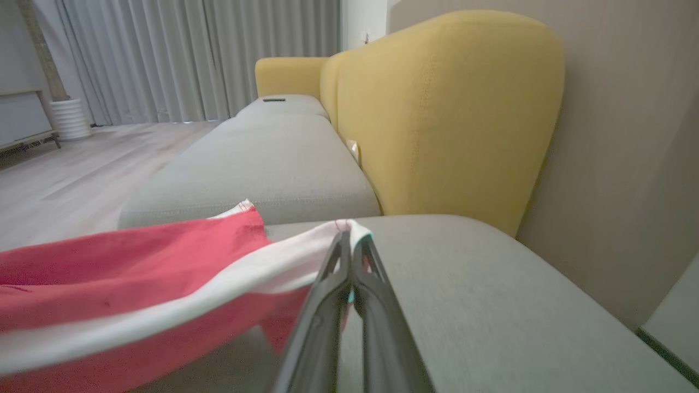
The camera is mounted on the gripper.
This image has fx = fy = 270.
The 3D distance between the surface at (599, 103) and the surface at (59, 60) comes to four hundred twenty-eight centimetres.
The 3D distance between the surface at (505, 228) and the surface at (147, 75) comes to four hundred six centimetres.
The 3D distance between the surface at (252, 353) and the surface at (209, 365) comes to three centimetres.
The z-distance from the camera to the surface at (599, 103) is forty-four centimetres.
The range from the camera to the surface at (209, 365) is twenty centimetres.
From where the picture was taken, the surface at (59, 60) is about two hundred fifty-eight centimetres away.
